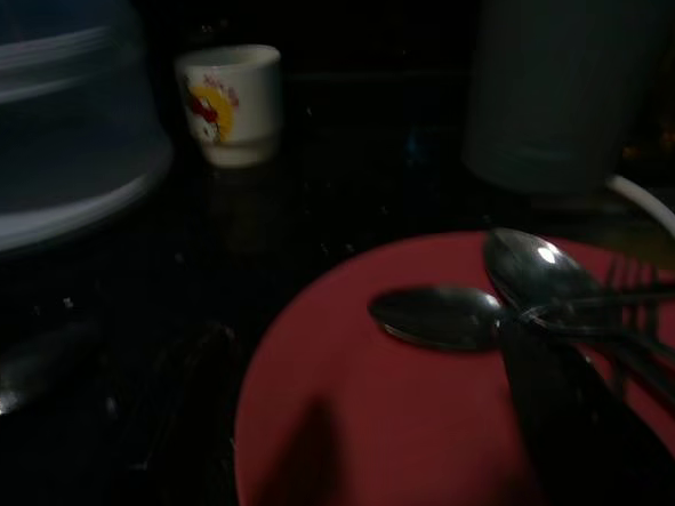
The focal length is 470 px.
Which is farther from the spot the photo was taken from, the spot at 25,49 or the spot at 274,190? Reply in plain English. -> Comparing the spot at 274,190 and the spot at 25,49, the more distant object is the spot at 274,190.
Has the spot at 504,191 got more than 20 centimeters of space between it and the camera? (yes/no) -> Yes.
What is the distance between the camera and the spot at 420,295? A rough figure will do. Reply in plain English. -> Seen from the camera, the spot at 420,295 lies at a depth of 21 centimeters.
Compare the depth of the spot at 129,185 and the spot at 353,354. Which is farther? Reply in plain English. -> Out of the spot at 129,185 and the spot at 353,354, the one further from the camera is the spot at 129,185.
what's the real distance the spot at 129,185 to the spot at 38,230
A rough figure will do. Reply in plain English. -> The spot at 129,185 and the spot at 38,230 are 6 centimeters apart.
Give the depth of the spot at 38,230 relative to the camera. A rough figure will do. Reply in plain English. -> The picture puts the spot at 38,230 at a depth of 27 centimeters.
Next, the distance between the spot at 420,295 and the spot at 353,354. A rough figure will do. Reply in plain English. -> The spot at 420,295 and the spot at 353,354 are 4 centimeters apart.
